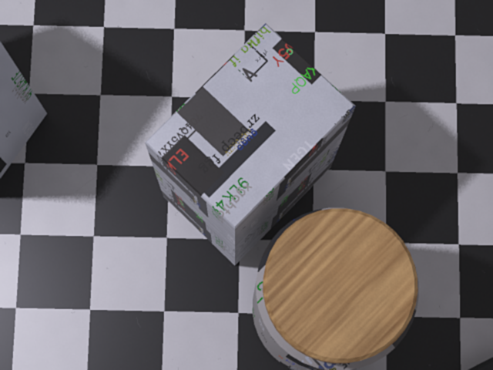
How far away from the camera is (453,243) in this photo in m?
0.726

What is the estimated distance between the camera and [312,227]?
57.9 centimetres

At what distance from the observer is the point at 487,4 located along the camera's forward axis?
29.89 inches

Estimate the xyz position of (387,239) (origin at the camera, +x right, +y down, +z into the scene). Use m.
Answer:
(0.074, 0.029, 0.578)

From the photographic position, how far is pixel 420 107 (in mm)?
744

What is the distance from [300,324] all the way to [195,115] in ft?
0.403

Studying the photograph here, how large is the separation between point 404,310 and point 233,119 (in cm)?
13.4

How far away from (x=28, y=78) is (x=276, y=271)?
0.869ft

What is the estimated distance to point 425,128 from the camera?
2.433ft

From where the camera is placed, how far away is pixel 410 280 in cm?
57.4

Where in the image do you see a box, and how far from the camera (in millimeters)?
(249,142), 577 millimeters

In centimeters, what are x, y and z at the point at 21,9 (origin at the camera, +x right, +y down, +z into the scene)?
(-15.4, -12.0, 75.5)

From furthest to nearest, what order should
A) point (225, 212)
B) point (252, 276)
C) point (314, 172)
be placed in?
point (252, 276) > point (314, 172) > point (225, 212)

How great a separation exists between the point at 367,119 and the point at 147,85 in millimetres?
151

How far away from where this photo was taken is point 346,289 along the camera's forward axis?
22.55 inches

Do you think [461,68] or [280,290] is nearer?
[280,290]

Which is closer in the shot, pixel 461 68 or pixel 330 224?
pixel 330 224

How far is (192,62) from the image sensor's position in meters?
0.749
